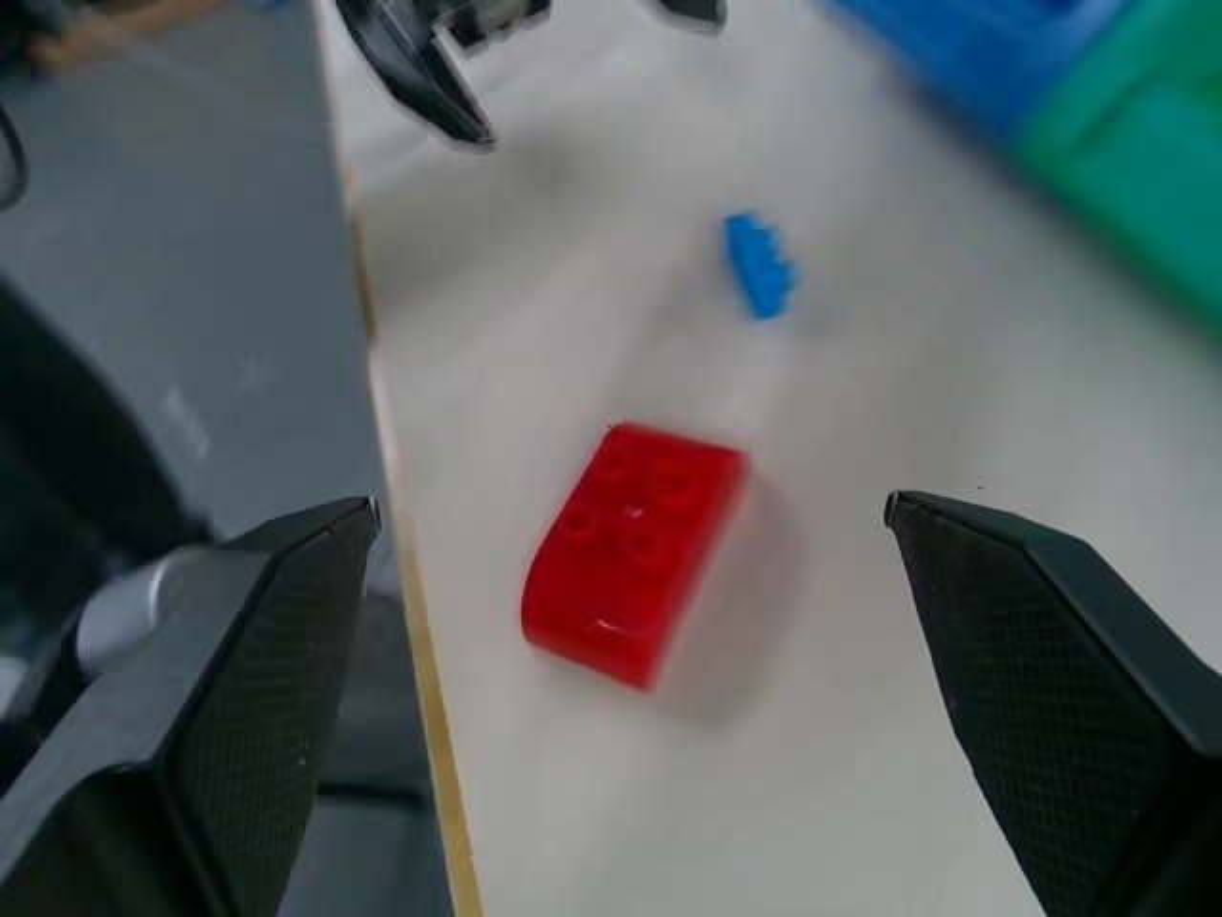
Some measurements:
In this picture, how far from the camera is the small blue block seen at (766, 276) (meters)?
Approximately 0.208 meters.
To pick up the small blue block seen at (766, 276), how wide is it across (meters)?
Approximately 0.013 meters.
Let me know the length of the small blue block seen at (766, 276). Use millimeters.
Approximately 31 millimeters.
